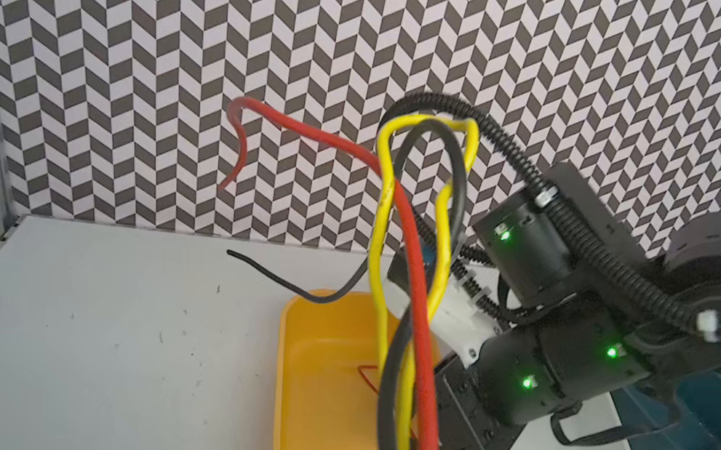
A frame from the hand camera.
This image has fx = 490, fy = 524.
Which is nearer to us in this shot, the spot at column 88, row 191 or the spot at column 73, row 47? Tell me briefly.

The spot at column 73, row 47, it seems.

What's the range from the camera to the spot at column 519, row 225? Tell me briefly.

Roughly 26.9 centimeters from the viewpoint.

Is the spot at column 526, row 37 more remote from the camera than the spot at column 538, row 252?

Yes.

